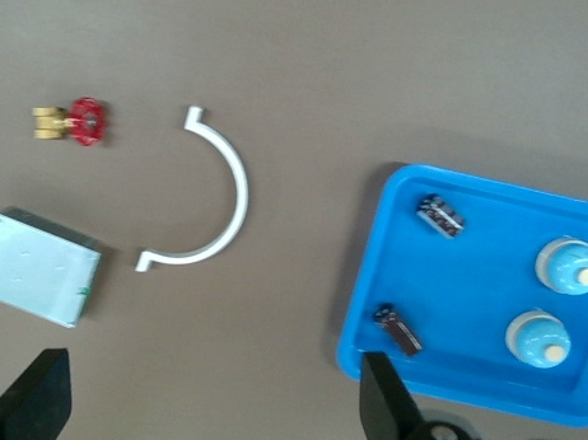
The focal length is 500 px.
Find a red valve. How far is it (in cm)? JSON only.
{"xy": [87, 115], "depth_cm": 51.7}
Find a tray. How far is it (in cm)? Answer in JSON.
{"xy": [458, 288], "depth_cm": 58.0}
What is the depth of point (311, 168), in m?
0.559
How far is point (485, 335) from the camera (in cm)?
59.0
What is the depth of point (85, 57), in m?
0.541
